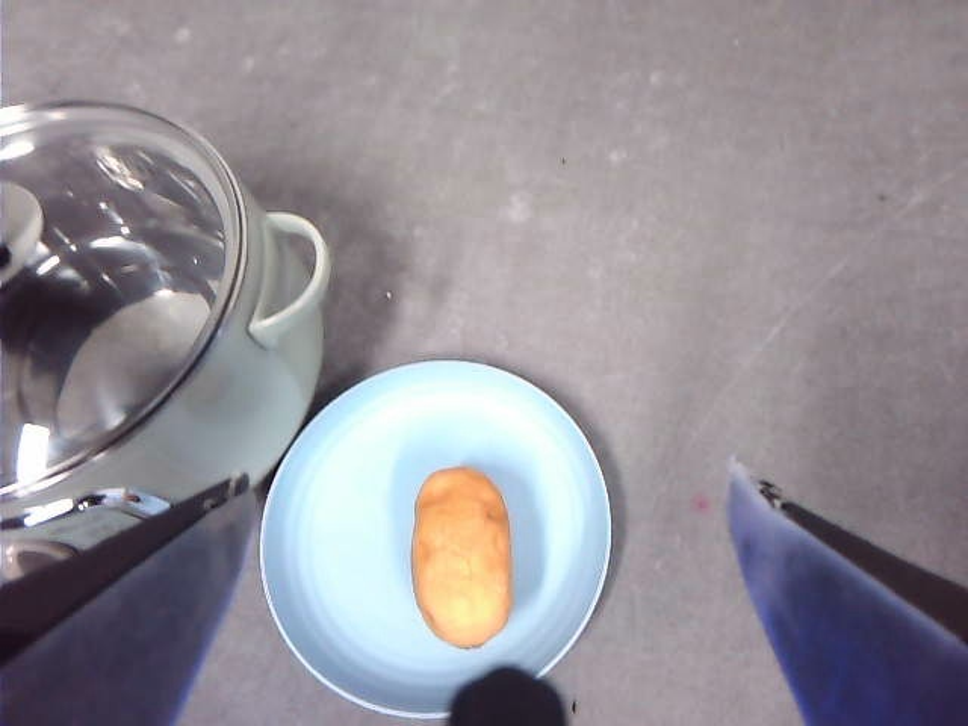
Work out how long the potato is.
a) 2 cm
b) 4 cm
c) 1 cm
d) 9 cm
d) 9 cm
Between the potato and the lid, which is at greater depth?
a) the lid
b) the potato
a) the lid
Give me the width of the plate, please.
a) 20 cm
b) 11 cm
c) 6 cm
a) 20 cm
I'm about to grab the potato. How wide is it?
a) 9 cm
b) 5 cm
c) 23 cm
d) 14 cm
b) 5 cm
